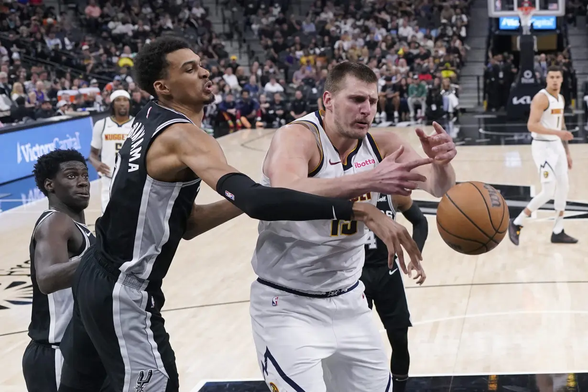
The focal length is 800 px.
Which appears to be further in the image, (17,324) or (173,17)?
(173,17)

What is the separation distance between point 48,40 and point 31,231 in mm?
15947

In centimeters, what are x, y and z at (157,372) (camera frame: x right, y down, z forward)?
(-54, 70, 316)

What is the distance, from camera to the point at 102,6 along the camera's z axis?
27594 mm

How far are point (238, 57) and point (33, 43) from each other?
6.79 m

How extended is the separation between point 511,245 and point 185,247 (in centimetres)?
357

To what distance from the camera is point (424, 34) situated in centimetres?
2500

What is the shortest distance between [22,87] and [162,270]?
1595 cm

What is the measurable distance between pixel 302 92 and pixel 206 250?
13.9 m

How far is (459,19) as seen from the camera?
2516 centimetres

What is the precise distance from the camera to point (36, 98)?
1845 cm

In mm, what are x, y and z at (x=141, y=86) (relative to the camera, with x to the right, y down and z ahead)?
(-640, -459, 3334)

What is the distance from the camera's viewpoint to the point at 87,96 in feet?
64.3

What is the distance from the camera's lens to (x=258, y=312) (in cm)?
339

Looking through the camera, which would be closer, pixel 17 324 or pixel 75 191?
pixel 75 191

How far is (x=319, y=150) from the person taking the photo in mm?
3354

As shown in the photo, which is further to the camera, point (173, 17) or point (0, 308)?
point (173, 17)

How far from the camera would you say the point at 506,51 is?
2591cm

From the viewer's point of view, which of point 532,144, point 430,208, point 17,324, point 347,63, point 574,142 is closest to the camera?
point 347,63

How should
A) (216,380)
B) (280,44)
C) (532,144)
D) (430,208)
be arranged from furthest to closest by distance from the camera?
(280,44) > (430,208) > (532,144) > (216,380)

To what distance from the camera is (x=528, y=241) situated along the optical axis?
8.65 metres

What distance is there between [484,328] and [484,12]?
76.0 feet

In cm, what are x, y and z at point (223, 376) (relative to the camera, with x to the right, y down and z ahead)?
(-47, 119, 523)
